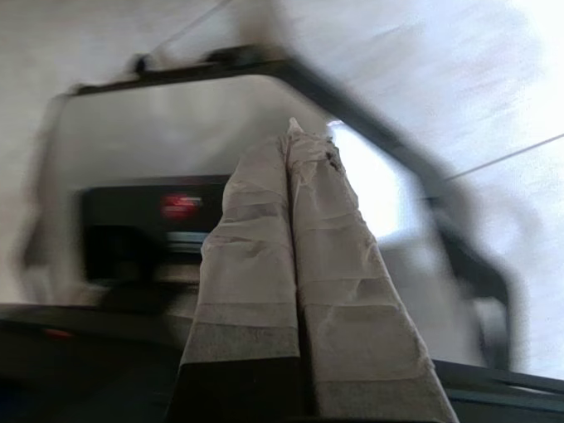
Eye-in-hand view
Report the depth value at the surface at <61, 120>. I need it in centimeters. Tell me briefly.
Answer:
The surface at <61, 120> sits 53.1 cm from the camera.
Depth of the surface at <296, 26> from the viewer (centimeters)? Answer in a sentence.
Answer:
The distance between the lens and the surface at <296, 26> is 65.0 cm.
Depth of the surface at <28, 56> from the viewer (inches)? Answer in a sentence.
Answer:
Looking through the camera, the surface at <28, 56> is about 31.6 in away.
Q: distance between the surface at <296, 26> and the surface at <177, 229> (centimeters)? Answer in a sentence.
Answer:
A straight line from the surface at <296, 26> to the surface at <177, 229> would be 29.7 cm long.
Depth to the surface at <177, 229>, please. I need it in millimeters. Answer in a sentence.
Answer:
The z-distance from the camera to the surface at <177, 229> is 539 mm.
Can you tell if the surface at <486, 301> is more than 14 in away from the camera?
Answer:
yes
